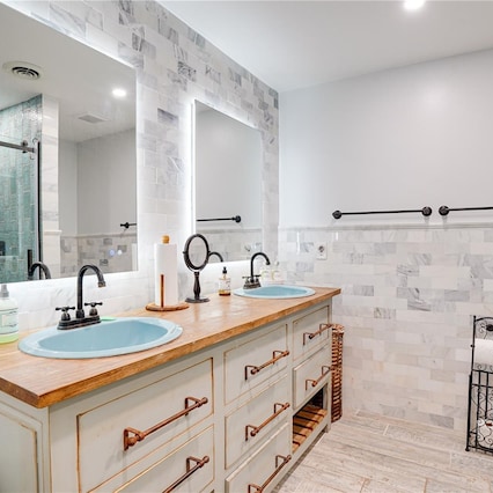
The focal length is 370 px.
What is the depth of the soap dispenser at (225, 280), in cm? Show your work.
Opposite edges: (224, 266), (224, 296)
True size ≈ 18.0 cm
Size in pixels = 296 - 266 = 30 px
Depth = focal length × true size / size in pixels = 370 × 18.0 / 30 = 222.0 cm
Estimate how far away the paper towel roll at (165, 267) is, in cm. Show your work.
Opposite edges: (166, 234), (166, 308)
True size ≈ 34.2 cm
Size in pixels = 308 - 234 = 74 px
Depth = focal length × true size / size in pixels = 370 × 34.2 / 74 = 171.0 cm
